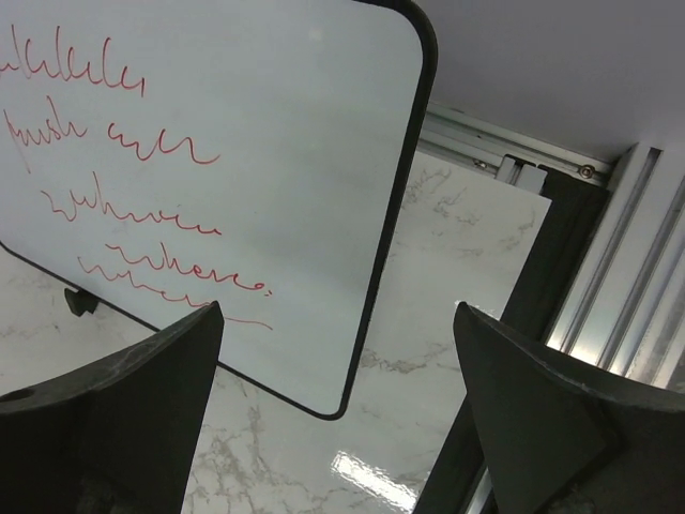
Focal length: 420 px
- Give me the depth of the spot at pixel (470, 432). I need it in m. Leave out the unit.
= 0.350
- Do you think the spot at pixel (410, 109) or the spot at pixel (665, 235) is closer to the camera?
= spot at pixel (410, 109)
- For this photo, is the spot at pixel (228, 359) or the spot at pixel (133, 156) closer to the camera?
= spot at pixel (133, 156)
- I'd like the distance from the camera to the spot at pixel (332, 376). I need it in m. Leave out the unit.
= 0.308
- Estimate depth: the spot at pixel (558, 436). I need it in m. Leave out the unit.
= 0.079
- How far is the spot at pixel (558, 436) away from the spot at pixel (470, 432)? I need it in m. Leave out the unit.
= 0.301
